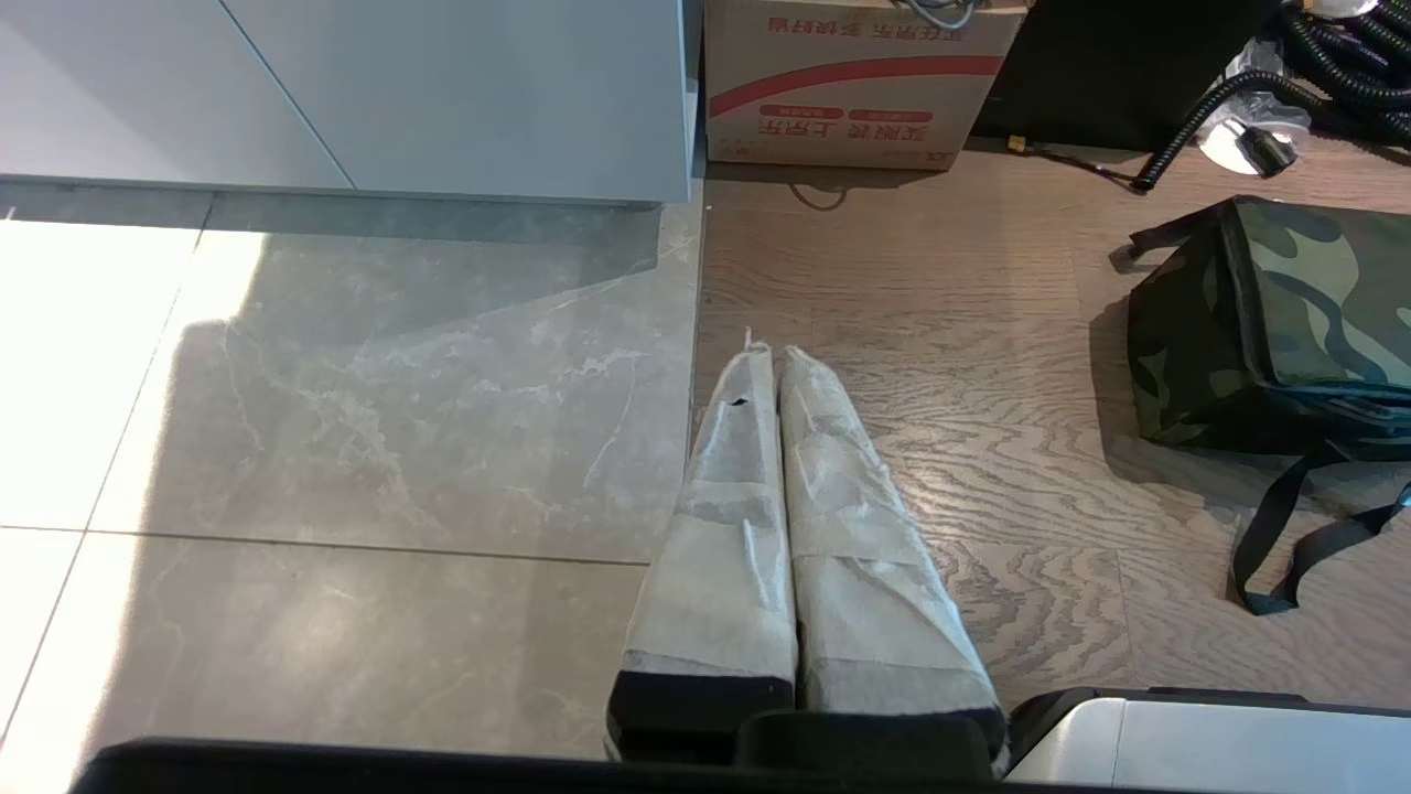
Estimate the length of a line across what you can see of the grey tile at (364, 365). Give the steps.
True size: about 60.3 cm
Edge pixels: (159, 354), (688, 384)
Apparent size = sqrt((688 - 159)^2 + (384 - 354)^2) = 530 px
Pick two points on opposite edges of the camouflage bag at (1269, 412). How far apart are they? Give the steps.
True size: about 39.1 cm
Edge pixels: (1269, 201), (1269, 612)
Apparent size = 612 - 201 = 411 px
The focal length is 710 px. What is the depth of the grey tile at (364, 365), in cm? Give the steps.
Distance = focal length * true size / apparent size = 710 * 60.3 / 530 = 80.8 cm
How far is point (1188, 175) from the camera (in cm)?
87.1
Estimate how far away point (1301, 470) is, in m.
0.659
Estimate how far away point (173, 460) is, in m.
0.745
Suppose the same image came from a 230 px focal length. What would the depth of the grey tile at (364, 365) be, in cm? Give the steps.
Distance = focal length * true size / apparent size = 230 * 60.3 / 530 = 26.2 cm
